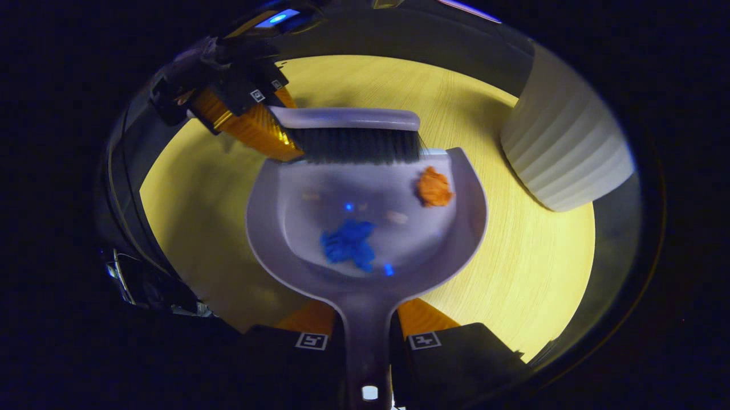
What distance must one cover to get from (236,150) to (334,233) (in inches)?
8.26

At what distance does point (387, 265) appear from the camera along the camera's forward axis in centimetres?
14.2

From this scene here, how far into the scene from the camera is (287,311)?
133 millimetres

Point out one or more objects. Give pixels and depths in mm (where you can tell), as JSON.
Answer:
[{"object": "lilac dustpan", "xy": [410, 247], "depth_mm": 146}, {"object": "orange scrap", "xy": [434, 188], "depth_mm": 157}, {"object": "yellow desktop", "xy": [530, 273]}, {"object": "bin", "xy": [564, 154]}]

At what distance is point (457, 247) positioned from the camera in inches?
5.00

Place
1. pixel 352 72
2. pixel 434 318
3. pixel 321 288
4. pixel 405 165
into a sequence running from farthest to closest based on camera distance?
pixel 352 72
pixel 405 165
pixel 321 288
pixel 434 318

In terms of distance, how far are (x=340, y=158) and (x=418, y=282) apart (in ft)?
0.450

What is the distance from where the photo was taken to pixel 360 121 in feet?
0.403

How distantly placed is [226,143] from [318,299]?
0.963ft

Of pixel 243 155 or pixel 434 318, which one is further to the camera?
pixel 243 155

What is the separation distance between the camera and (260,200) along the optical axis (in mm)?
145

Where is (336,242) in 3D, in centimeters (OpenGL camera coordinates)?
(-2.4, -3.1, -14.8)

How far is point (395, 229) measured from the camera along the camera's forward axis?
15.2cm

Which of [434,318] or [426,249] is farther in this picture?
[426,249]

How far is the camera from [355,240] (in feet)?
0.485

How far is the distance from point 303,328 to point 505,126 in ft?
1.065

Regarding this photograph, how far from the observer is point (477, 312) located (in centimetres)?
12.2

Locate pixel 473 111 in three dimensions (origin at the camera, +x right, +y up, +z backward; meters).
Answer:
(0.180, 0.188, -0.226)
